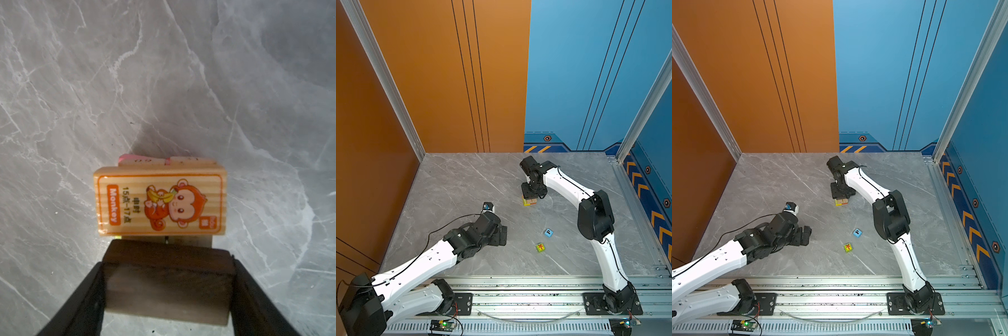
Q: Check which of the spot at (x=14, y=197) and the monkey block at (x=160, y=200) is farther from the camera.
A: spot at (x=14, y=197)
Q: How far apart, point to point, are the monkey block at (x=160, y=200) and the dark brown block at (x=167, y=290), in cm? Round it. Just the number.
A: 4
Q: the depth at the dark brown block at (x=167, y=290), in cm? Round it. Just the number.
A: 9
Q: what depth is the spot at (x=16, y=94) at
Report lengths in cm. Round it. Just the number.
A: 14
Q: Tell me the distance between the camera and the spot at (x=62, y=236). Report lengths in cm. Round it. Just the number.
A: 16
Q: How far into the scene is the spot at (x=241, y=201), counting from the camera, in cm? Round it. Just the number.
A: 15
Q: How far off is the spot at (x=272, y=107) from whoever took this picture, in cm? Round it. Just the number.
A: 13
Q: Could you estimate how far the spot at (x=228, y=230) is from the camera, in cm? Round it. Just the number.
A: 15
